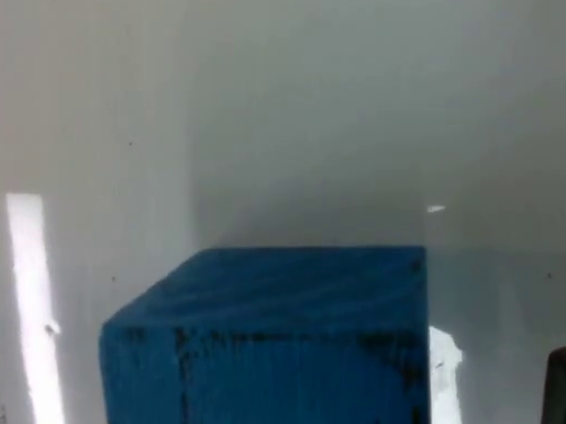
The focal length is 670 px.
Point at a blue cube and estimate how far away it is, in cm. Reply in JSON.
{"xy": [259, 354], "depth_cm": 10.2}
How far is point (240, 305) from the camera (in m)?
0.112
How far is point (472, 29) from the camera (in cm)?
13.9
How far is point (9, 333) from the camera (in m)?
0.168
